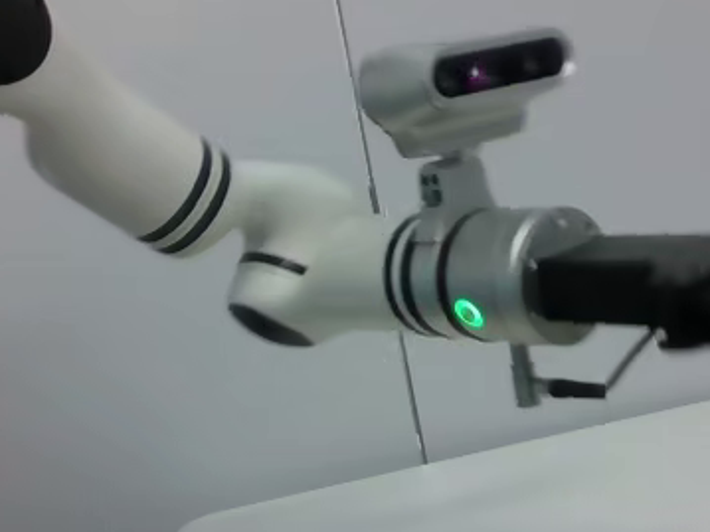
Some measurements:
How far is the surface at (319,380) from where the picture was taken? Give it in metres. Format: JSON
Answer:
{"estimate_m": 0.895}
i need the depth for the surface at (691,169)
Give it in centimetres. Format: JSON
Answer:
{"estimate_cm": 90.1}
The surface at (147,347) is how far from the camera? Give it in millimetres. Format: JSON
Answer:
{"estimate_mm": 881}
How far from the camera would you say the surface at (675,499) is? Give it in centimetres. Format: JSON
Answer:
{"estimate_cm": 70.5}
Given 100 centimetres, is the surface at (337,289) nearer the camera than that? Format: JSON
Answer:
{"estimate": true}
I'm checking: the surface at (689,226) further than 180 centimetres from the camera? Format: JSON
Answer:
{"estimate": false}
